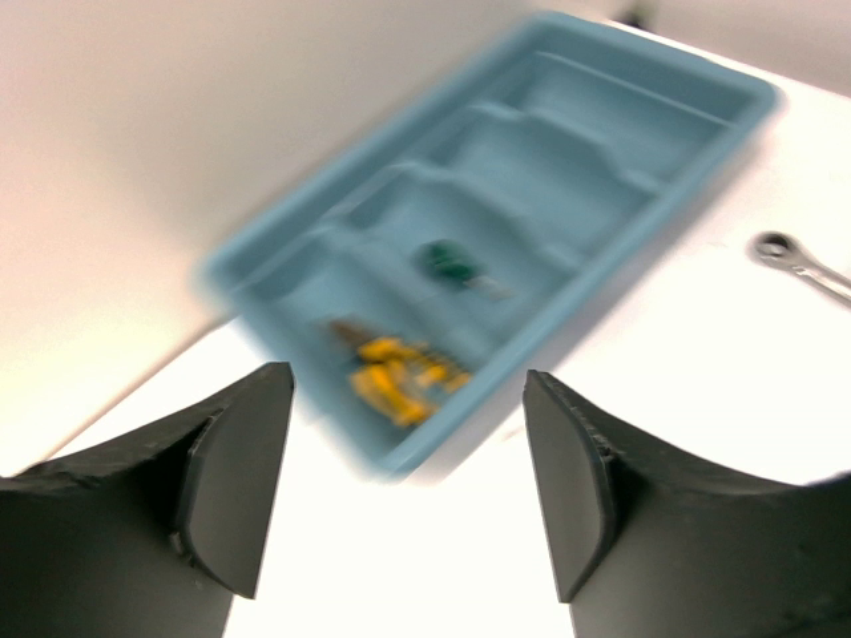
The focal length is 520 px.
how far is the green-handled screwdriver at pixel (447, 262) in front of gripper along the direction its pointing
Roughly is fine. Roughly 30 cm.
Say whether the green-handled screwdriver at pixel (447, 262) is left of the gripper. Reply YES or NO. NO.
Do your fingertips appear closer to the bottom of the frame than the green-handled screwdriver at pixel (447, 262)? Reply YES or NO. YES.
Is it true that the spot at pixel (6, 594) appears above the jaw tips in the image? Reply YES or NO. NO.
